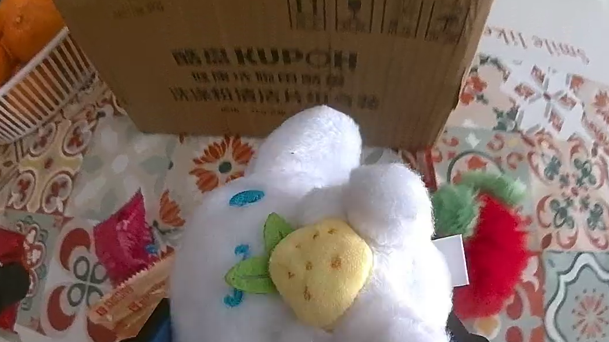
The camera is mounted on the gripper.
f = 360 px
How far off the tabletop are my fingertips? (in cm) 8.6
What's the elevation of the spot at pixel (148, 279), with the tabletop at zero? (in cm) 3.8
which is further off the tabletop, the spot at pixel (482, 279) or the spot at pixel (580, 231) spot at pixel (482, 279)
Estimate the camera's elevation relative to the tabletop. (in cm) 21.9
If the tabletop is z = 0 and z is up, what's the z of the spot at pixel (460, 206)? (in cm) 6.7
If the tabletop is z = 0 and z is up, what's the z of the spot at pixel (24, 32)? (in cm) 10.1
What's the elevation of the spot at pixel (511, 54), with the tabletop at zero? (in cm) 0.0
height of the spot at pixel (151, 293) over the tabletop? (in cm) 3.6
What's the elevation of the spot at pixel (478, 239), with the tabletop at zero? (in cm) 6.2
